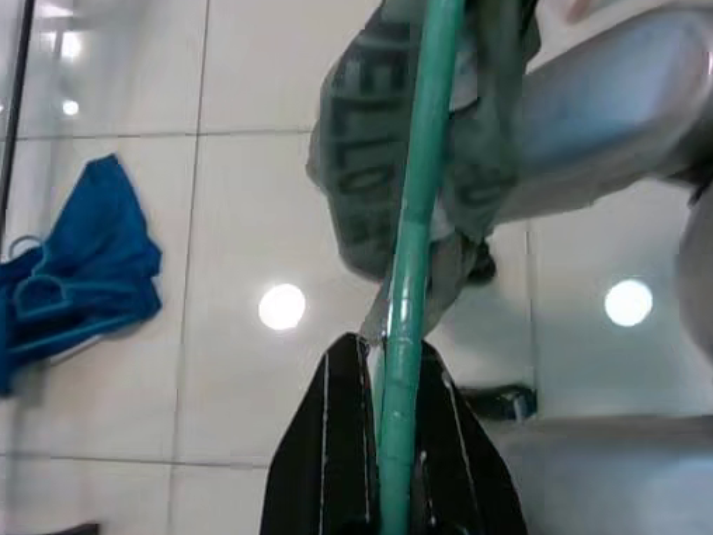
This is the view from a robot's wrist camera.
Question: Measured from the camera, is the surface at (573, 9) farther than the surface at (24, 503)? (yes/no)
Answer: Yes

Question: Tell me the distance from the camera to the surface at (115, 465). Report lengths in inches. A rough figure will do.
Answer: 35 inches.

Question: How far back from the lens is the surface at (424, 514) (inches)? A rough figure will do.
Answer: It's 3 inches away.

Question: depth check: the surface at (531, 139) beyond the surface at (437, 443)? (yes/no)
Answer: Yes

